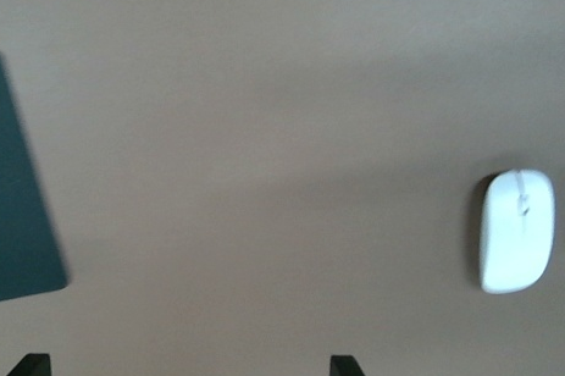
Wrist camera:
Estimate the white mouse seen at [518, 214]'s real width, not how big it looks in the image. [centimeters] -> About 6.2 centimeters across.
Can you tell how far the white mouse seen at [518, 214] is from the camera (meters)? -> Maybe 0.401 meters.
